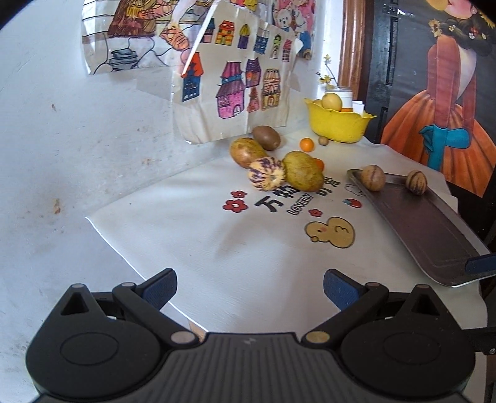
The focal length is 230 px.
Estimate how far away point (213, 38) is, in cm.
28.7
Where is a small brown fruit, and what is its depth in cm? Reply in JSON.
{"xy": [372, 177], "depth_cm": 35.6}
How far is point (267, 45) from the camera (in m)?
0.401
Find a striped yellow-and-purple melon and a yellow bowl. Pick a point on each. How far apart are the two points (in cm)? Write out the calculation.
Striped yellow-and-purple melon: pixel (266, 174), depth ≈ 30.9 cm
Yellow bowl: pixel (338, 126), depth ≈ 55.8 cm
Gap in the image plane ≈ 28.5 cm
Depth gap = 55.8 - 30.9 = 24.9 cm
Distance = sqrt(gap in the image plane^2 + depth gap^2) = sqrt(28.5^2 + 24.9^2) = 37.8 cm
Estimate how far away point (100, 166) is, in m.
0.251
